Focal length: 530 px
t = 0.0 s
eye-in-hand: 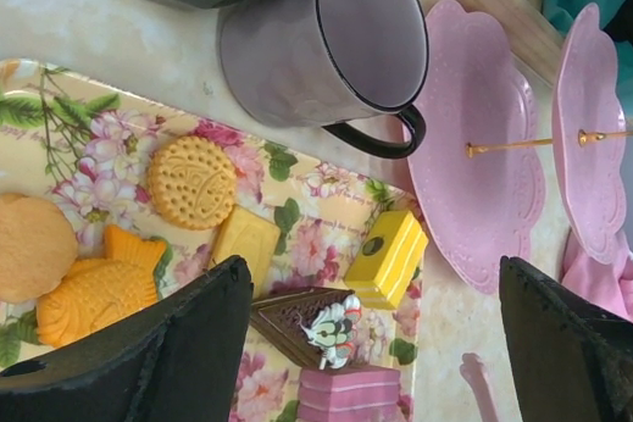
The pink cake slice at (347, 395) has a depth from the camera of 313 millimeters.
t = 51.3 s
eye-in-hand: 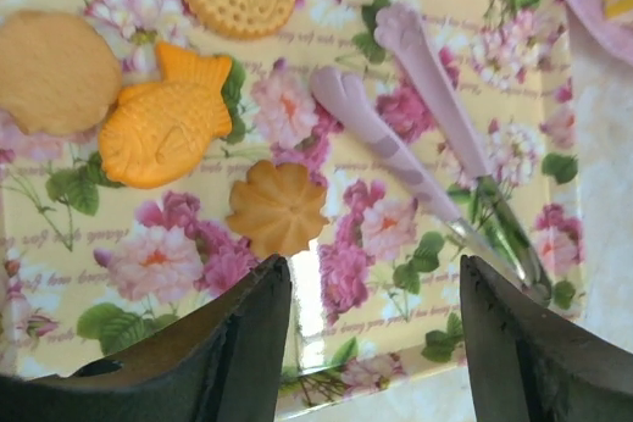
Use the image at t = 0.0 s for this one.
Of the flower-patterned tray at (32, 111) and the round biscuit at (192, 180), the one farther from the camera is the round biscuit.
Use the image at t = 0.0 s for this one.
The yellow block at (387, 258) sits 351 millimeters from the camera.
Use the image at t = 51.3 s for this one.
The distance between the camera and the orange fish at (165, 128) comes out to 189 millimeters.
